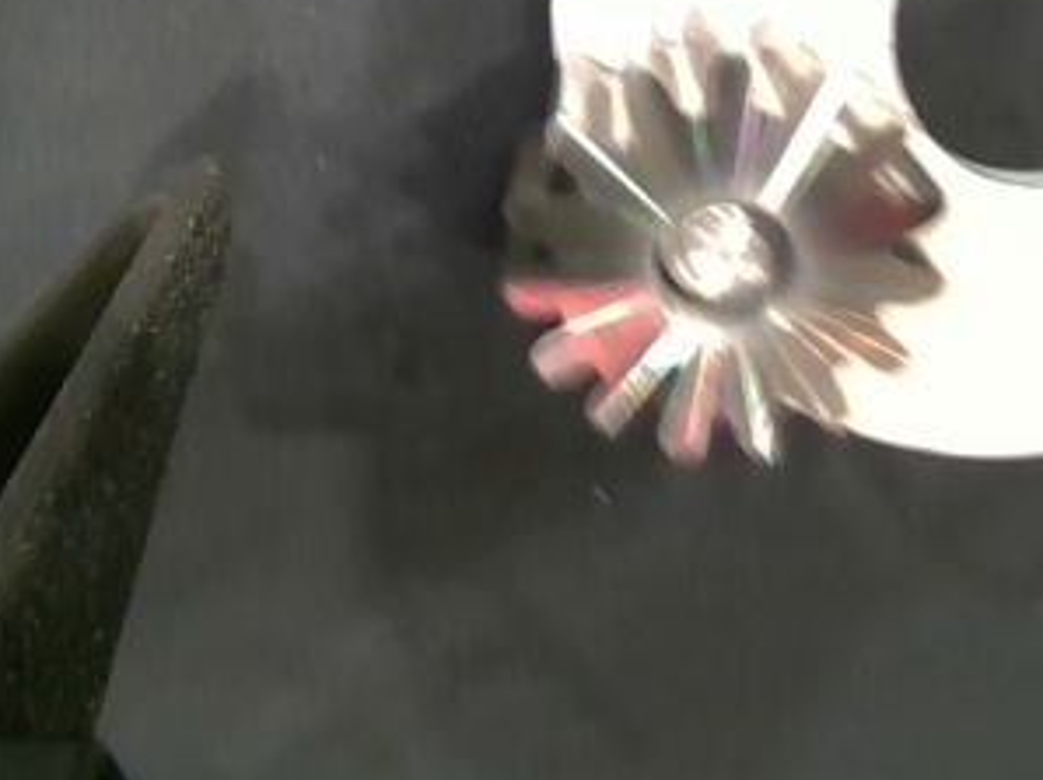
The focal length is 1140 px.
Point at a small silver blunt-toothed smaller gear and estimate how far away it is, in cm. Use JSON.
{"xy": [722, 190], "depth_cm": 13.3}
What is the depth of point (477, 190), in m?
0.165
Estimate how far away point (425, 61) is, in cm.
15.7
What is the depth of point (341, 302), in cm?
17.4
